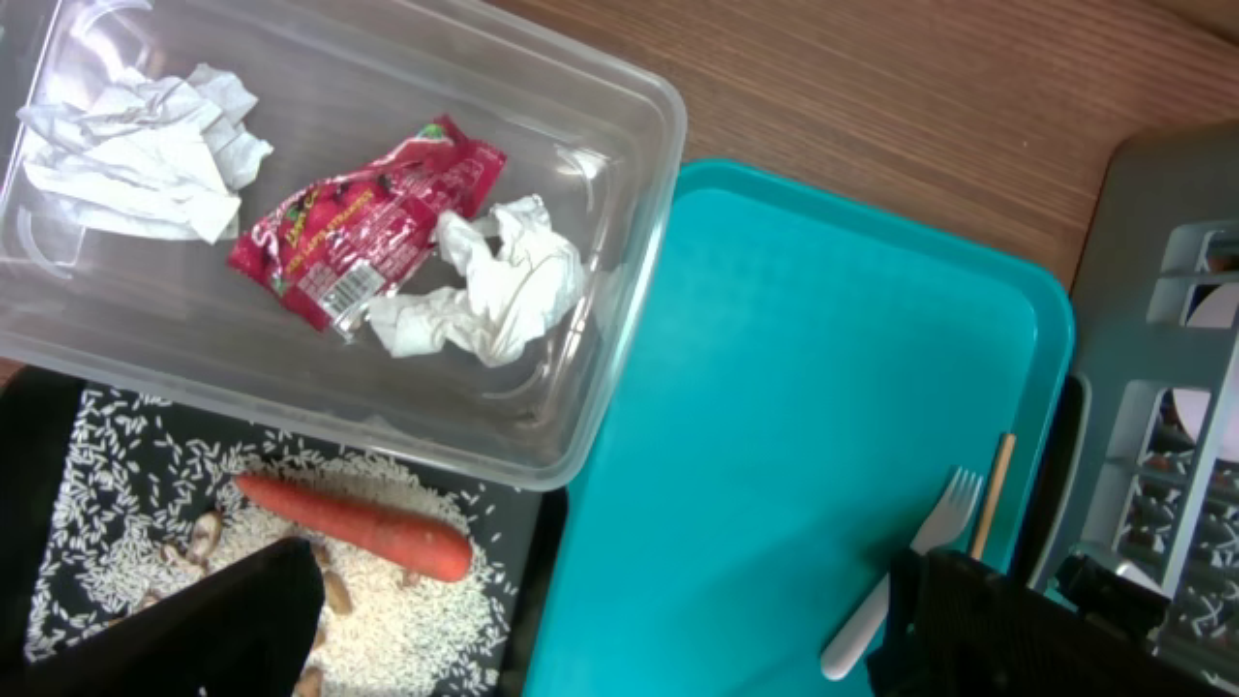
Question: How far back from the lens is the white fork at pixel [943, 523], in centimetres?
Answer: 41.6

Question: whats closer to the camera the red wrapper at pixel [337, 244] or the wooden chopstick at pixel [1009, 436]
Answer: red wrapper

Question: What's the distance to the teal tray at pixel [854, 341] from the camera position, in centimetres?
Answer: 40.1

